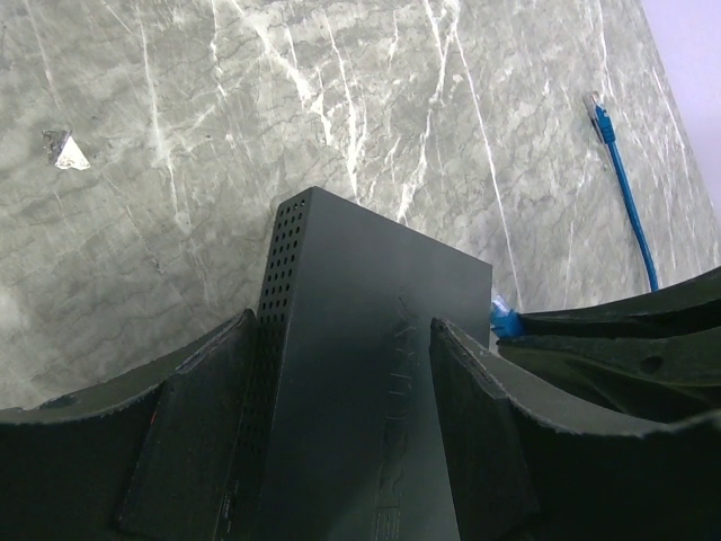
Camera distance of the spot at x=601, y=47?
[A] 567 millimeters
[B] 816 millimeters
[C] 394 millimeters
C

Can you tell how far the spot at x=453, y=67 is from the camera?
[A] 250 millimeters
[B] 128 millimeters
A

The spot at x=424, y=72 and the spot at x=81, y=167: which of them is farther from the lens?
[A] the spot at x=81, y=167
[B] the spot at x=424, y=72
B

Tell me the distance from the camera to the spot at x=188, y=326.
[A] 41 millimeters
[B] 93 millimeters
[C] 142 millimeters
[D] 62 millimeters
C

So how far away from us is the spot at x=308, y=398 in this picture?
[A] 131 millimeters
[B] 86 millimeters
A

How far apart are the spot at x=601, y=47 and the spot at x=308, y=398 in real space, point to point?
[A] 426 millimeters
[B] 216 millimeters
A

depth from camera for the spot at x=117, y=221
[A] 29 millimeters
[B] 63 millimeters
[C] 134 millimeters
C

